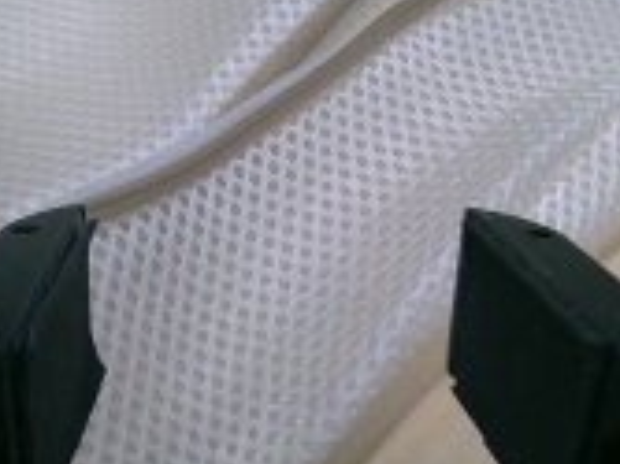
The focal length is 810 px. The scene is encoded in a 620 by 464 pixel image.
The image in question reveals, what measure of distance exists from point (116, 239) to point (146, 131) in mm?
30

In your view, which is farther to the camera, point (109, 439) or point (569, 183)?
point (569, 183)

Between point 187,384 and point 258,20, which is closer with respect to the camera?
point 187,384

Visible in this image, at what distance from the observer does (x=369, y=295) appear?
162mm

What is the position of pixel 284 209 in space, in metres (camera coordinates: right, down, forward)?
(-0.006, -0.005, 0.175)

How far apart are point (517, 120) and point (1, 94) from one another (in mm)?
120

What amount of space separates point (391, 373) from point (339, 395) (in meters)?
0.011

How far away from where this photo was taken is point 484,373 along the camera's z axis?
0.101m

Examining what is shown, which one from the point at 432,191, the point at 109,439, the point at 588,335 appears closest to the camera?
the point at 588,335

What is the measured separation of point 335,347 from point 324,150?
0.155 ft

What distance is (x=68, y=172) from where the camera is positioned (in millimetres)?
176

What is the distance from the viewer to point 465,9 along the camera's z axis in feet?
0.665

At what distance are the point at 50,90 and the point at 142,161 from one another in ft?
0.117

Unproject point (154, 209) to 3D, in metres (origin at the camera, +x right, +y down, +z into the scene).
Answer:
(-0.034, -0.005, 0.171)

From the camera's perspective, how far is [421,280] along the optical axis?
162 mm

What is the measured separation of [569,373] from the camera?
8.2cm

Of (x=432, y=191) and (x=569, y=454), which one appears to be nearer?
(x=569, y=454)

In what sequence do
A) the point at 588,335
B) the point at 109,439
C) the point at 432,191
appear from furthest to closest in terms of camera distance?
1. the point at 432,191
2. the point at 109,439
3. the point at 588,335

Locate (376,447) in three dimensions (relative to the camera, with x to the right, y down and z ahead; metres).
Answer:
(0.013, 0.043, 0.161)

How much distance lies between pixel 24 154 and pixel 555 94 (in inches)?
4.83

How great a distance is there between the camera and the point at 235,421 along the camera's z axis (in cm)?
15.2

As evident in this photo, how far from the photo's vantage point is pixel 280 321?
16.3 centimetres

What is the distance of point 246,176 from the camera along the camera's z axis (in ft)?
0.581
